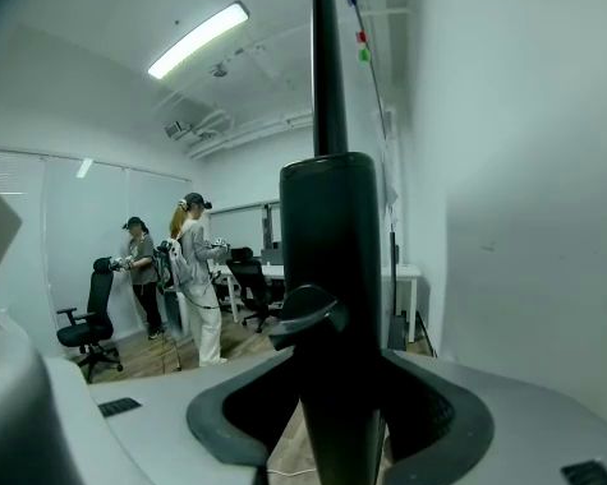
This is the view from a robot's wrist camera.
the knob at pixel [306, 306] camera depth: 8.3 centimeters
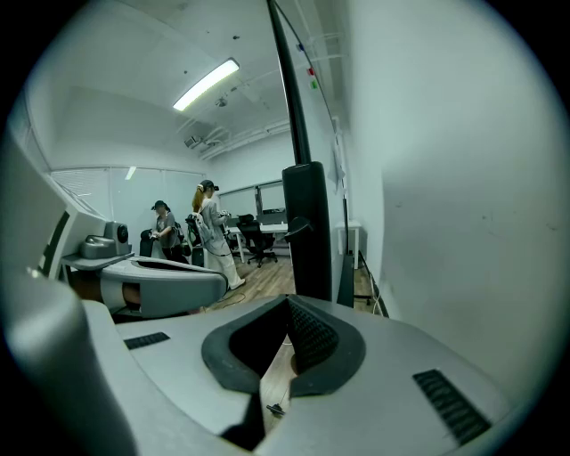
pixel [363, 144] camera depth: 156.2 centimeters
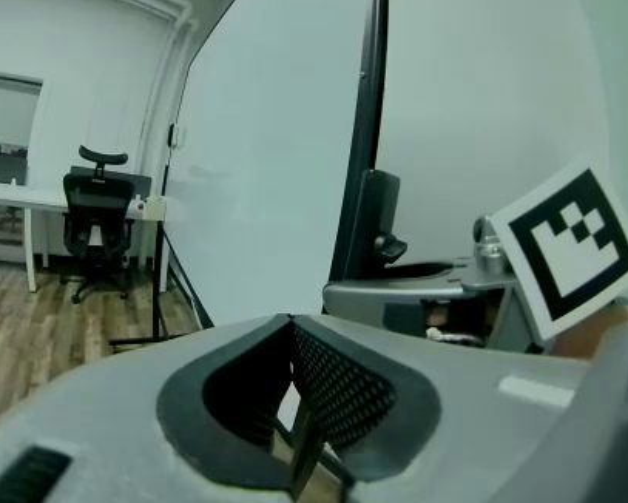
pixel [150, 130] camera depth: 185.0 centimeters
